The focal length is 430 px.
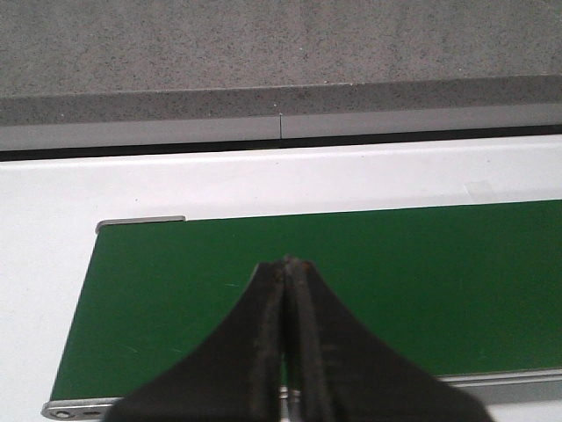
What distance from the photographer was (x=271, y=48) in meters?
0.539

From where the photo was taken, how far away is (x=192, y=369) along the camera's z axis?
0.067 metres

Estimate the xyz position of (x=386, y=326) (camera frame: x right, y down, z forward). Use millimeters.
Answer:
(77, 100, 320)

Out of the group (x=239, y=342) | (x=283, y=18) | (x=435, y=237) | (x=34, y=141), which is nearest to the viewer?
(x=239, y=342)

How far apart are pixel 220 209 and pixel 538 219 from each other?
0.313 metres

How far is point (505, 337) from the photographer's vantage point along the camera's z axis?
0.312 metres

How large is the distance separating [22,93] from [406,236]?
17.11 inches

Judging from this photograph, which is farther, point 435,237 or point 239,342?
point 435,237

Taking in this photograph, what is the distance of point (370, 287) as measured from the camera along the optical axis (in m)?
0.342

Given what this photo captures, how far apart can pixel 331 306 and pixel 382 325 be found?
251 mm

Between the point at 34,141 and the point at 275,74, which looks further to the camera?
the point at 34,141

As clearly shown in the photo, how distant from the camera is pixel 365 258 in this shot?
36.0 centimetres

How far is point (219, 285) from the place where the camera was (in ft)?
1.138

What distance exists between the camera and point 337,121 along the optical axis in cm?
54.8

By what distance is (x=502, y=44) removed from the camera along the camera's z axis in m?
0.538

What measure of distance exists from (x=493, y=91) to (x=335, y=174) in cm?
20.4

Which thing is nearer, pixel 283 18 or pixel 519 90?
pixel 519 90

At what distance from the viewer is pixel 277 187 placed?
19.99 inches

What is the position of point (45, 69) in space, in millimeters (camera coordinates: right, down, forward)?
(-280, -145, 513)

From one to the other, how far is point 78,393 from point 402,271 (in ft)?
0.827

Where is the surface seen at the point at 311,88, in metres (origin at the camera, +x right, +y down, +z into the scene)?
(0.033, -0.116, 0.485)

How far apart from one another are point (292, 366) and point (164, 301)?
10.58 inches

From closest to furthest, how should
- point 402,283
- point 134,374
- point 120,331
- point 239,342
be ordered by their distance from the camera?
point 239,342, point 134,374, point 120,331, point 402,283
